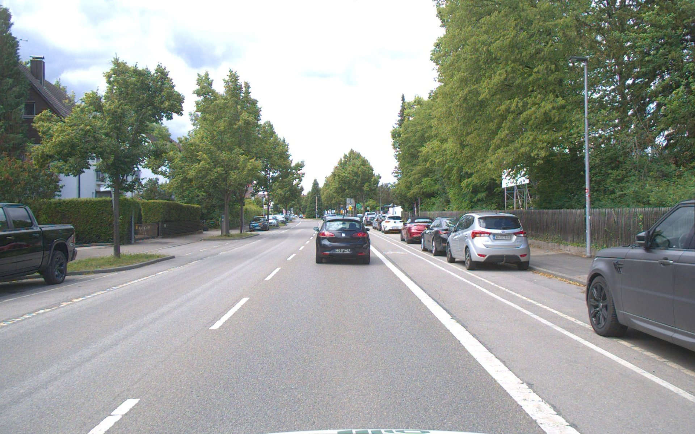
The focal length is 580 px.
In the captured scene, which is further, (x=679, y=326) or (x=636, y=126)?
(x=636, y=126)

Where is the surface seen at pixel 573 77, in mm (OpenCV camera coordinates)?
(8649, -5099, 22897)

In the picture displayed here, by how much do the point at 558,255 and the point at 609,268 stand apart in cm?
1208

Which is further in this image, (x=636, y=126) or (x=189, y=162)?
(x=189, y=162)

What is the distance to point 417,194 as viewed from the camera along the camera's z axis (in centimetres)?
5603

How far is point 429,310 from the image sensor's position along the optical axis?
943 cm

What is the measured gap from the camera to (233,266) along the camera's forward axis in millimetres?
17653

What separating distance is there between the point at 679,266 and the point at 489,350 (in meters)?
2.15

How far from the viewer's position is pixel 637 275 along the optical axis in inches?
267

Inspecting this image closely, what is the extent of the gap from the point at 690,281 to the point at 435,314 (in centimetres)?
394

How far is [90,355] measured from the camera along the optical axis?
6.56m

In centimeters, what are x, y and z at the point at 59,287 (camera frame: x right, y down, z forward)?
(-706, 170, 1406)

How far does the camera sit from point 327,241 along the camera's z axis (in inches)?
691

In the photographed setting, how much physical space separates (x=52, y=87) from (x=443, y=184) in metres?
30.4

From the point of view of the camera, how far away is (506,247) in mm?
16372

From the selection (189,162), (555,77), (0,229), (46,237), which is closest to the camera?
(0,229)

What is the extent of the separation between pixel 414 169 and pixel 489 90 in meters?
39.1

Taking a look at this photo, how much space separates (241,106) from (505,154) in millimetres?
24130

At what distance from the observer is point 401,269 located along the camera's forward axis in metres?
16.5

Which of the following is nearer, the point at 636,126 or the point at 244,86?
the point at 636,126

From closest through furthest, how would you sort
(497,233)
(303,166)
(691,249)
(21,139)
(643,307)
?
(691,249) < (643,307) < (497,233) < (21,139) < (303,166)

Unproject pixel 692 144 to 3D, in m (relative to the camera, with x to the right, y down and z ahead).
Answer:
(10.10, -1.97, 17.40)

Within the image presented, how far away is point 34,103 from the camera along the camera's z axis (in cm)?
3645
